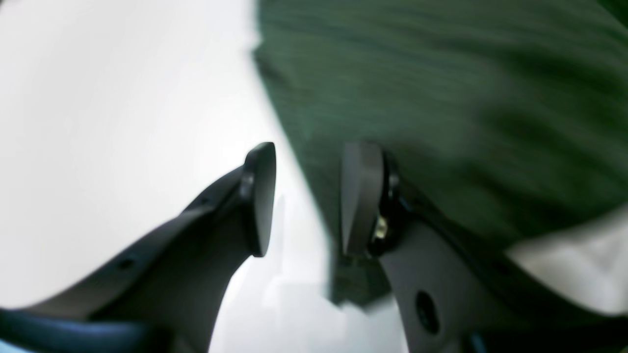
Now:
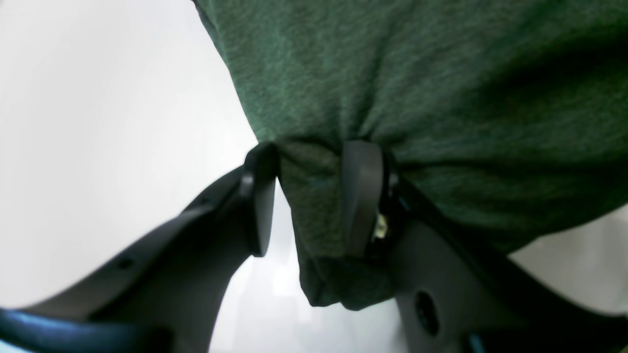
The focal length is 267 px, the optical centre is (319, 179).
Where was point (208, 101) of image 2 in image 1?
[238, 135]
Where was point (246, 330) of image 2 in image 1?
[241, 326]
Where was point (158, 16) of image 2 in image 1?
[206, 59]
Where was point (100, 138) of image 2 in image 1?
[135, 147]
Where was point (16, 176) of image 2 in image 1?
[42, 166]
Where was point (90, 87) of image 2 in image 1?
[132, 102]
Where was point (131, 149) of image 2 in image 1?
[163, 161]
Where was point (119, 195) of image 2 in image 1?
[144, 199]
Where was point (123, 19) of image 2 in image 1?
[174, 54]
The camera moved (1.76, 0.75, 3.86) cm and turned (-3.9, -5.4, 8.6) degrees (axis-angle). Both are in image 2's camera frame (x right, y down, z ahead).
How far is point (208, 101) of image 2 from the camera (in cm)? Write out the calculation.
In image 1: (238, 135)
Lens distortion: small
Corrected for the turn = (238, 135) rotated by (3.9, 5.4, -8.6) degrees = (257, 128)
Disparity in x = 257 - 208 = 49 px
Pixels from centre = 257 - 319 = -62 px
Depth = (focal length * move right - pixels from centre * move ahead) / disparity = (267 * 1.76 - (-62) * 3.86) / 49 = (469.92 - (-239.32)) / 49 = 709.24 / 49 = 14.5 cm
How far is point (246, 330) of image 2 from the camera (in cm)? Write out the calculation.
In image 1: (241, 326)
Lens distortion: small
Corrected for the turn = (241, 326) rotated by (3.9, 5.4, -8.6) degrees = (290, 308)
Disparity in x = 290 - 246 = 44 px
Pixels from centre = 290 - 319 = -29 px
Depth = (focal length * move right - pixels from centre * move ahead) / disparity = (267 * 1.76 - (-29) * 3.86) / 44 = (469.92 - (-111.94)) / 44 = 581.86 / 44 = 13.2 cm
